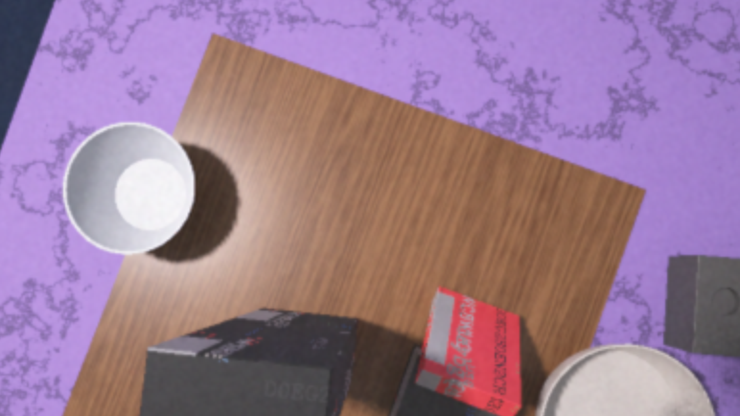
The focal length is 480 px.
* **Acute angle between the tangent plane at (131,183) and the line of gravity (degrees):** 89
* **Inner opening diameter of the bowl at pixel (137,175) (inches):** 3.2
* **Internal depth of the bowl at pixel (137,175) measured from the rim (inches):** 1.1
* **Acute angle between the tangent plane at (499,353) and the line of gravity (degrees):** 38
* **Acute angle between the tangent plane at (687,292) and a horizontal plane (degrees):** 89
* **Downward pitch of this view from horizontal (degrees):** 83
